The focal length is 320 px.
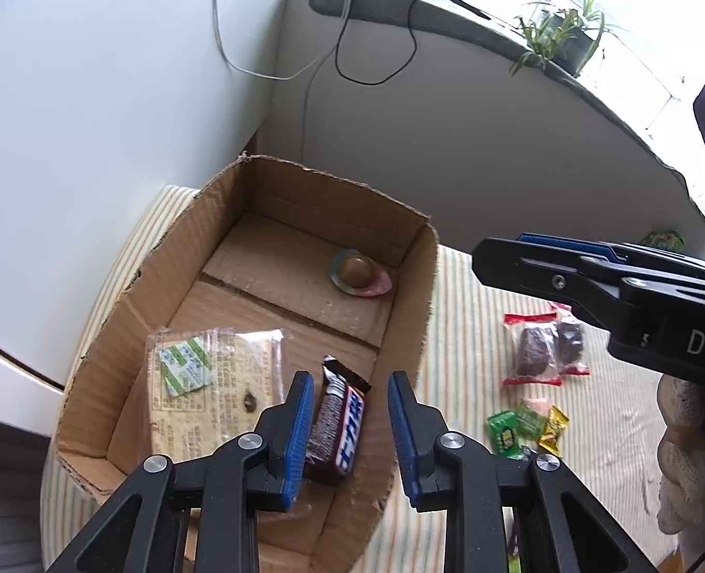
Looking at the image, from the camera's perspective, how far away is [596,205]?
635mm

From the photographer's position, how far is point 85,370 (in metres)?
0.123

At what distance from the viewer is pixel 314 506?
165 millimetres

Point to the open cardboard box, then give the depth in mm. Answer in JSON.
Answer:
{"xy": [190, 244], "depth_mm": 206}

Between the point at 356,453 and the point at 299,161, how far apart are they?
0.646 m

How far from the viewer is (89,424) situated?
5.00 inches

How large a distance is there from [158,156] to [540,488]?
35.8 cm

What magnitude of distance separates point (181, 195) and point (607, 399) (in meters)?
0.524

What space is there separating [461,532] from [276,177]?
25.5 cm

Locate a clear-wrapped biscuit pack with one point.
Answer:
(212, 374)

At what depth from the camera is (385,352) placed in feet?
0.731

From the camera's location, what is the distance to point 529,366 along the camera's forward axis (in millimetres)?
235

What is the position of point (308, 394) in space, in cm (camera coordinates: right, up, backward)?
(-1.5, -3.7, -10.5)

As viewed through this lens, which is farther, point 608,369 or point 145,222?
point 608,369

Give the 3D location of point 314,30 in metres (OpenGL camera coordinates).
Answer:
(-0.066, 0.455, -0.431)

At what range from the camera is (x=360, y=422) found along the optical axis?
0.619ft

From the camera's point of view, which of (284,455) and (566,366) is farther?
(566,366)

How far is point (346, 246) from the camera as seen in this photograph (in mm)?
277

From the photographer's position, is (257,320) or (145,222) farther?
(145,222)
